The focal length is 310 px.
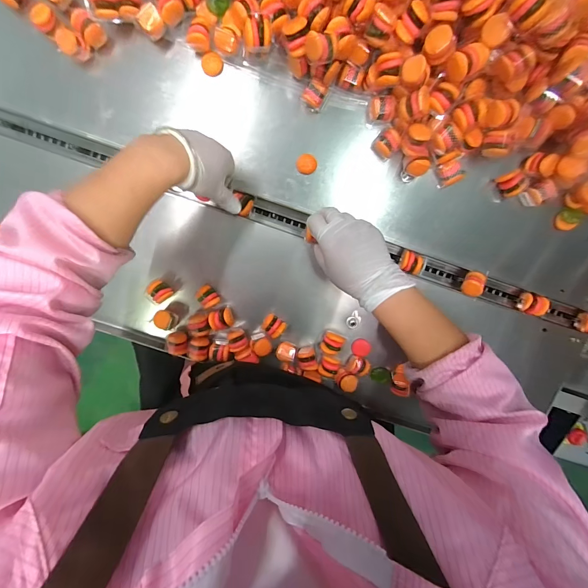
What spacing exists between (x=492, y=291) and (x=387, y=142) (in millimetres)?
304

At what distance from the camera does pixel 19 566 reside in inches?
6.13

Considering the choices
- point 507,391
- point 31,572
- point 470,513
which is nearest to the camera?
point 31,572

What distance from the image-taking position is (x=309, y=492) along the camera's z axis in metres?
0.239

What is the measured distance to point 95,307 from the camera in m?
0.319

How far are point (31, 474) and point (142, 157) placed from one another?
25.8cm

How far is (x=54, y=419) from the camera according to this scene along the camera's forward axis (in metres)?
0.242

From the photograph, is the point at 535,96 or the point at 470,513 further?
the point at 535,96

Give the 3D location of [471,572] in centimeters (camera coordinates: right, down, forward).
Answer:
(11.2, 17.5, 19.3)

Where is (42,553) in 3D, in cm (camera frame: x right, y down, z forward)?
(-13.3, 13.7, 16.3)

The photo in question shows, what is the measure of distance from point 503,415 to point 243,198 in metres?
0.414

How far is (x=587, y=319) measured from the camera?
19.04 inches

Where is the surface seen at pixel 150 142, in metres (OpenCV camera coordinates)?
(-0.136, -0.144, 0.292)

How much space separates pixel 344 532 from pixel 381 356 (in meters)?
0.335

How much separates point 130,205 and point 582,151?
530 millimetres

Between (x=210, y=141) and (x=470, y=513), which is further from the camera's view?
(x=210, y=141)

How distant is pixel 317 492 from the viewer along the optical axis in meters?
0.239

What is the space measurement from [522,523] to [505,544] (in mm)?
41

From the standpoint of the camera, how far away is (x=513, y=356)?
69.7 cm

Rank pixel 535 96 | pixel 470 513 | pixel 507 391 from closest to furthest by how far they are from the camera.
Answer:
1. pixel 470 513
2. pixel 507 391
3. pixel 535 96

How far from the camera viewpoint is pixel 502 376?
1.119 feet

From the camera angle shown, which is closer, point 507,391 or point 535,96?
point 507,391

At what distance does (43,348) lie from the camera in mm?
263
